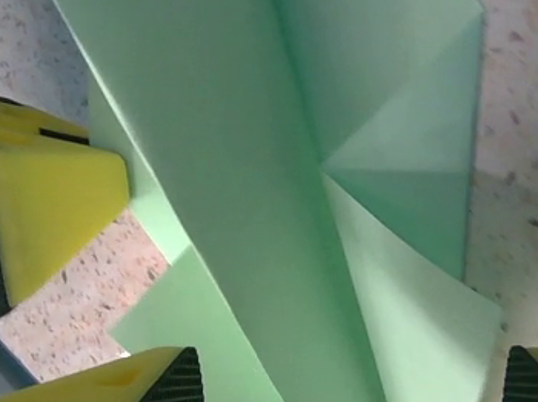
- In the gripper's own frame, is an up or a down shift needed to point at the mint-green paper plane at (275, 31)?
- Up
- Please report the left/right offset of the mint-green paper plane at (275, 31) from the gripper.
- Left: 0.7 inches
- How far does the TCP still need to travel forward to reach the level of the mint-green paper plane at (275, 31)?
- 2.5 inches
